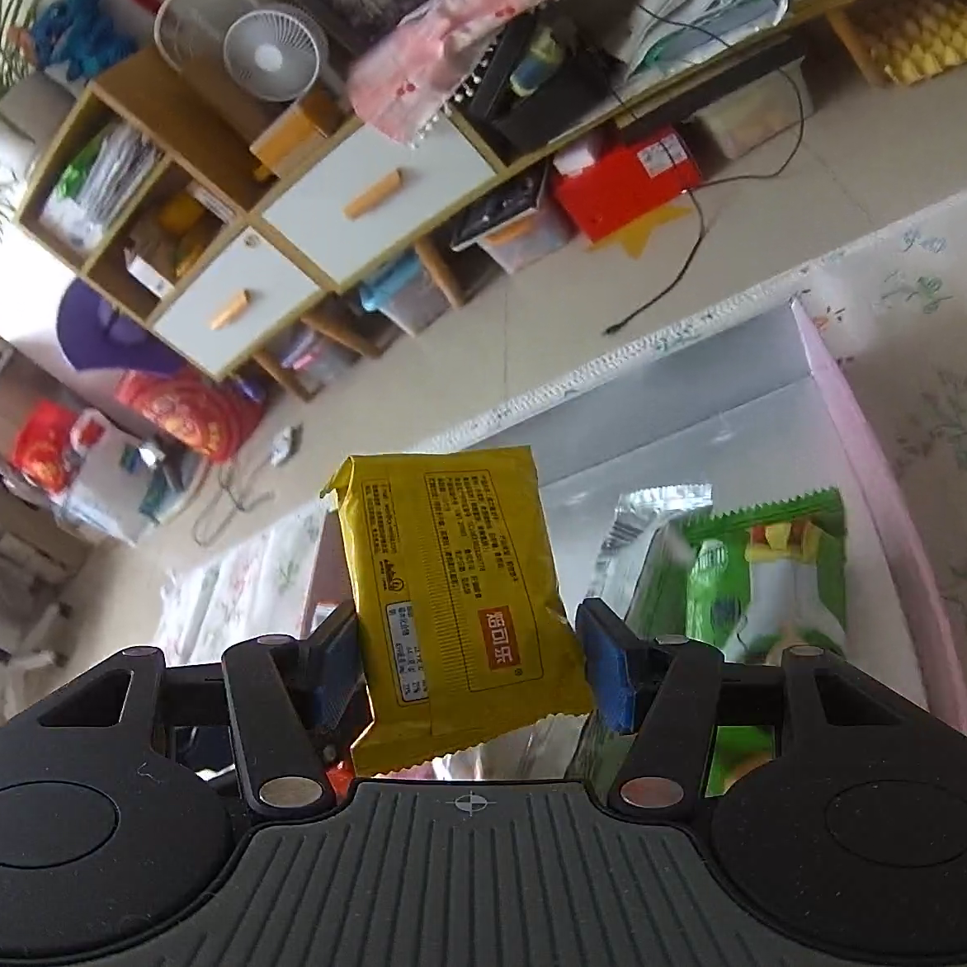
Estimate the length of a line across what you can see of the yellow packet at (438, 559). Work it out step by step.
Physical size ≈ 6.5 cm
Endpoints: (417, 454), (475, 743)
Size in pixels = √((475 − 417)² + (743 − 454)²) = 295 px
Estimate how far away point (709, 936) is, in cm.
3.6
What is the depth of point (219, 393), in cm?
141.9
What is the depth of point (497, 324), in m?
1.033
